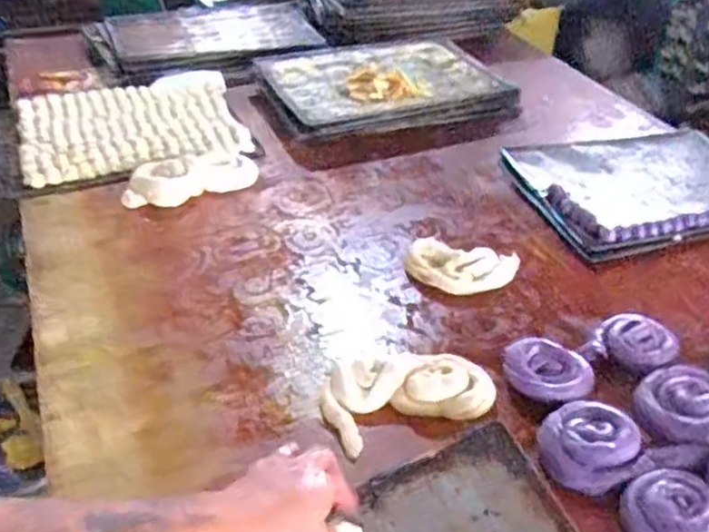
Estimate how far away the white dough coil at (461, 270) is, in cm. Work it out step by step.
Edge pixels: (404, 258), (514, 278)
True span ≈ 16.3 cm
Span in pixels = sqrt((514 - 404)^2 + (278 - 258)^2) = 112 px
Focal length ≈ 690 px
Distance = focal length * true span / span in pixels = 690 * 16.3 / 112 = 100.4 cm
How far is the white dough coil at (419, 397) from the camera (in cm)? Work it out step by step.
Edge pixels: (324, 420), (482, 367)
True span ≈ 19.6 cm
Span in pixels = sqrt((482 - 324)^2 + (420 - 367)^2) = 167 px
Distance = focal length * true span / span in pixels = 690 * 19.6 / 167 = 81.0 cm
